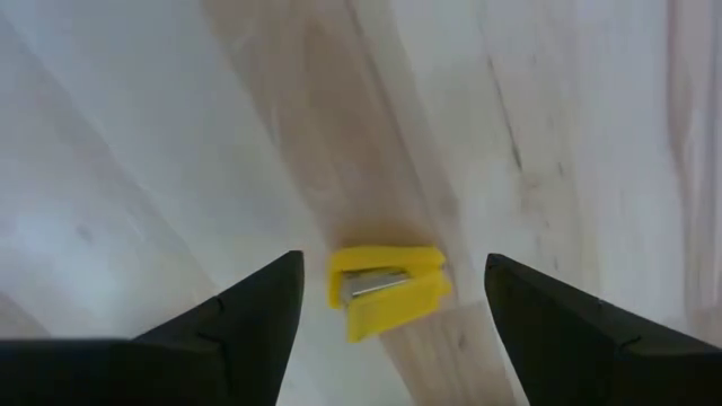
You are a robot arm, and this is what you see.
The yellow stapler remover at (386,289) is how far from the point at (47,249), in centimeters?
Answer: 10.9 cm
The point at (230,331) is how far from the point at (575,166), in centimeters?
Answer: 10.8 cm
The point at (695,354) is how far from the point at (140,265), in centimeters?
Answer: 13.8 cm
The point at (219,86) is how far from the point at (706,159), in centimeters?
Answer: 14.9 cm
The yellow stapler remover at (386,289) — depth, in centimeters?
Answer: 11.3 cm
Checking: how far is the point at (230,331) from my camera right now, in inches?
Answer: 2.4 in
